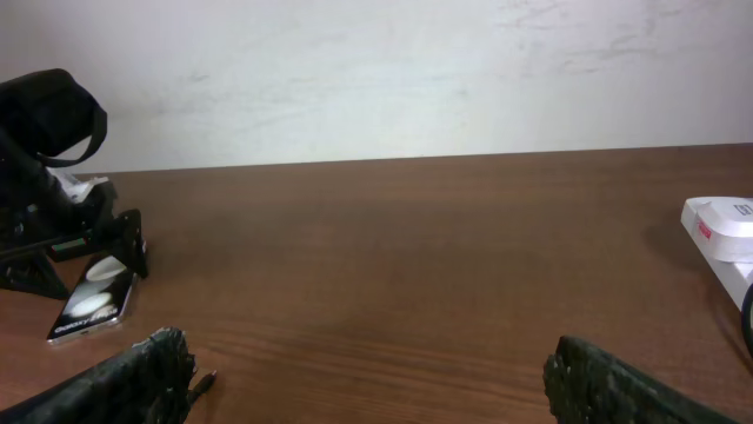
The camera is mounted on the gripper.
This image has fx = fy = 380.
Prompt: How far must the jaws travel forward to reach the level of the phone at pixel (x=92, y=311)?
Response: 24.7 centimetres

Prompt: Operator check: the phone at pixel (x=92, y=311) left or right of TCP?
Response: Left

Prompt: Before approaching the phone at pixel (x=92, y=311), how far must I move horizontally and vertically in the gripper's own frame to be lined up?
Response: 30.0 centimetres left, then 19.3 centimetres down

